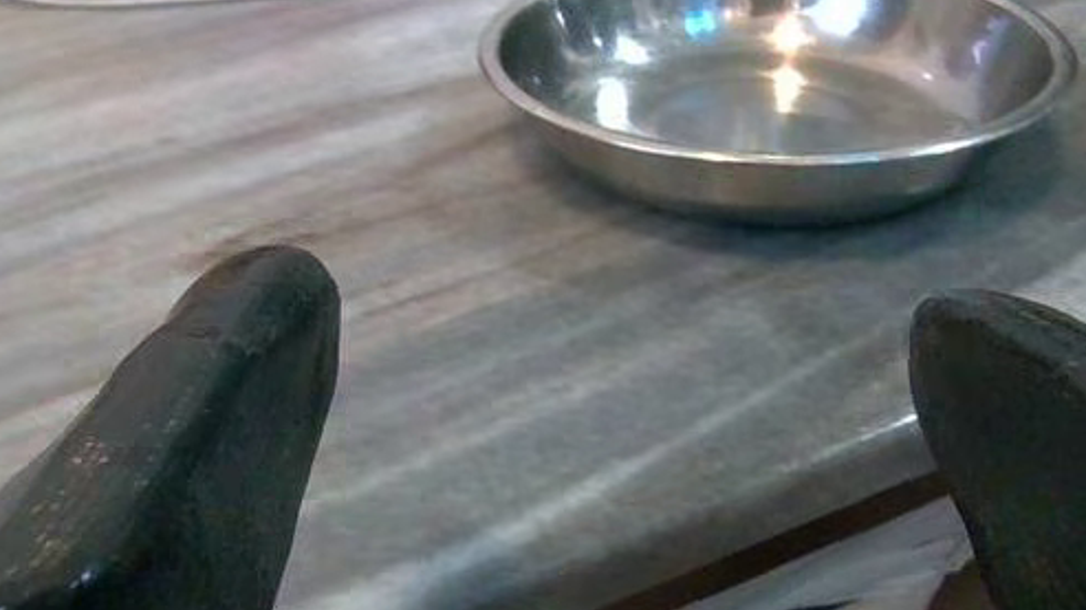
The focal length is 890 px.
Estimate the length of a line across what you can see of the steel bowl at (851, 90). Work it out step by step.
Actual size ≈ 13.7 cm
Opposite edges: (498, 90), (1065, 90)
Size in pixels = 1065 - 498 = 567 px
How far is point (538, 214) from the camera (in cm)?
22.6
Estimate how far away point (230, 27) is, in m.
0.368
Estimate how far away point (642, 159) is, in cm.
20.6
